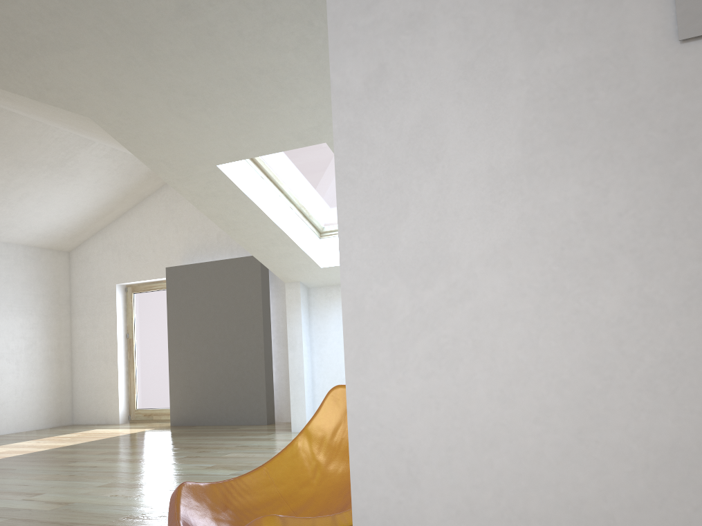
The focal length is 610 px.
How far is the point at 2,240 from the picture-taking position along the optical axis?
30.5ft

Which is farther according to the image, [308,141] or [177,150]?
[177,150]

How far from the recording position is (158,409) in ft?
30.8

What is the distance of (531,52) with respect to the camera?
68 centimetres

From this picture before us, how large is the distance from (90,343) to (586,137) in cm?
1032

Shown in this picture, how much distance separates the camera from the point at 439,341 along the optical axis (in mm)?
690

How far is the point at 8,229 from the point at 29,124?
2.36 m

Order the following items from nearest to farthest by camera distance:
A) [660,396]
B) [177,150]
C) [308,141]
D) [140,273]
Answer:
[660,396] < [308,141] < [177,150] < [140,273]

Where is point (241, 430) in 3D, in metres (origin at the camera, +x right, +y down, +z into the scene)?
(-1.35, 2.05, 7.50)

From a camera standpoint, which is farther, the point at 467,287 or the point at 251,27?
the point at 251,27

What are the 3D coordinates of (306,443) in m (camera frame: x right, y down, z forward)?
(-0.14, 0.58, 1.93)

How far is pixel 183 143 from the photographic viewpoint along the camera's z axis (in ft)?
16.8

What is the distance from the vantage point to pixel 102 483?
14.7ft

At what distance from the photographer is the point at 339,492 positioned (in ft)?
5.87

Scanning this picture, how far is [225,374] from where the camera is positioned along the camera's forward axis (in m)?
8.31

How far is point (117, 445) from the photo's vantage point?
674 cm

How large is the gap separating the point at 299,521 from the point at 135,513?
2589mm

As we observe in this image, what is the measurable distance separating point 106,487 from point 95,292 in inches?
245

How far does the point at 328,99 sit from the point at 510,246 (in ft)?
13.0

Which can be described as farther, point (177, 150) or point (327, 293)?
point (327, 293)

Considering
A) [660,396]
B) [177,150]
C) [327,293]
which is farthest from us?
[327,293]

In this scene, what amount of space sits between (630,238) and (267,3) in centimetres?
363

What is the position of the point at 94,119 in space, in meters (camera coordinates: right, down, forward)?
(-1.98, -1.10, 5.02)
